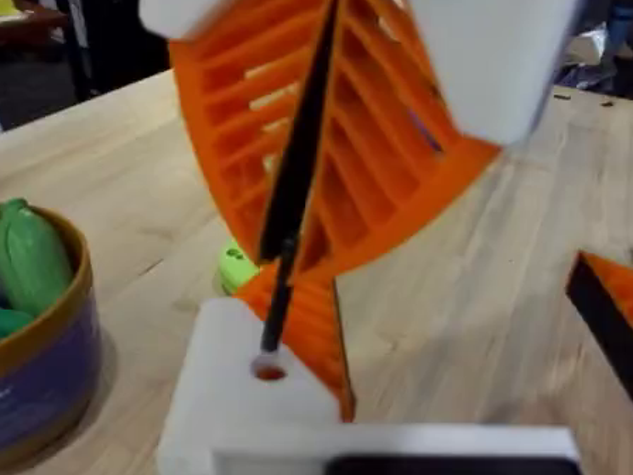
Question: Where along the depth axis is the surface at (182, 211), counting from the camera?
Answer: around 50.8 cm

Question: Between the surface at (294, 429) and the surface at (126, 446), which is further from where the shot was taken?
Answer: the surface at (126, 446)

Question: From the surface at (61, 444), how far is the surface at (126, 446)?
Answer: around 3.7 cm

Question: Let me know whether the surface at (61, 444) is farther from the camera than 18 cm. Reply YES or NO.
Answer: YES

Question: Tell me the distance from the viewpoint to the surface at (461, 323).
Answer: around 39.9 cm

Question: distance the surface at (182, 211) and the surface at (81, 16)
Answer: around 254.8 cm

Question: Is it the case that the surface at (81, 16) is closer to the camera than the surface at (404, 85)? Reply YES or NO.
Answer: NO

